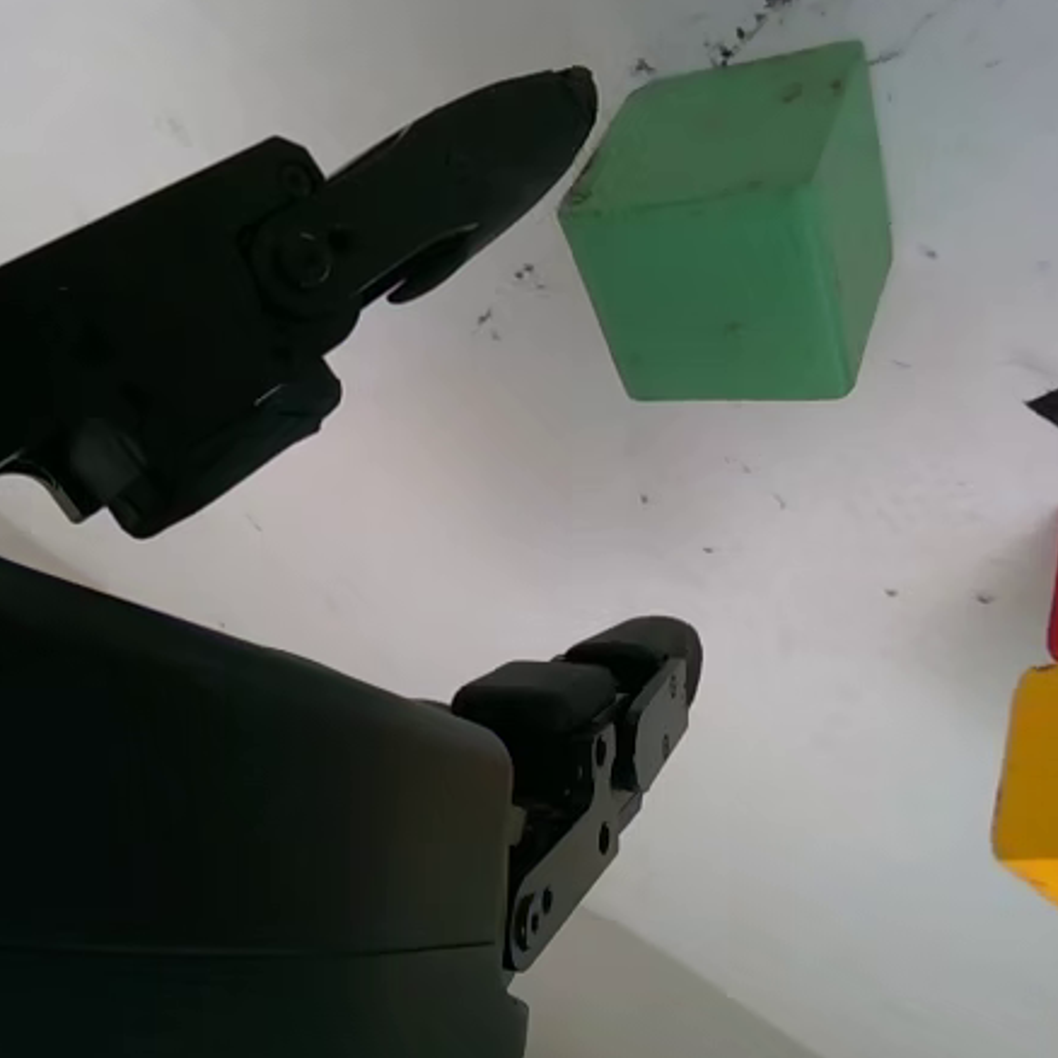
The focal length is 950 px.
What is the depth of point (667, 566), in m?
0.34
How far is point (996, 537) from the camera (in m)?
0.25
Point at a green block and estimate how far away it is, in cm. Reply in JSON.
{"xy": [737, 221], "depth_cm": 16.2}
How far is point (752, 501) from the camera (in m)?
0.29
